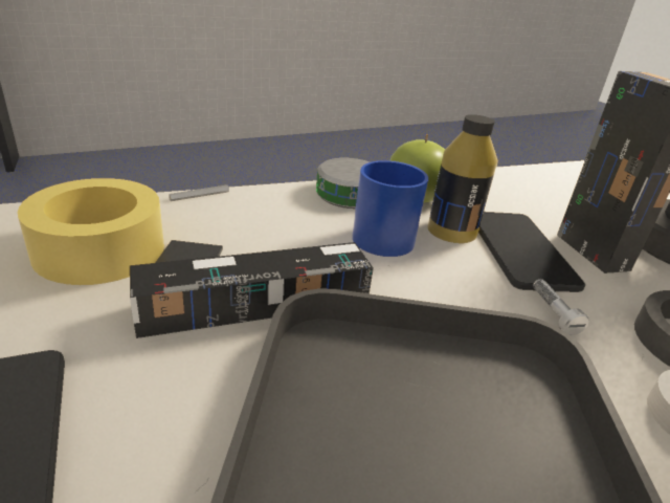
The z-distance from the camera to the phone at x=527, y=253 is 517 millimeters.
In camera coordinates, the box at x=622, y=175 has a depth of 483 millimeters.
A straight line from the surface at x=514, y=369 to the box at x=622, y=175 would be 248 millimeters long.
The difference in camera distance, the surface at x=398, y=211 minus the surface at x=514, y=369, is 102 millimeters.
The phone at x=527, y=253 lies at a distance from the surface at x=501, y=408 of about 227 millimeters.
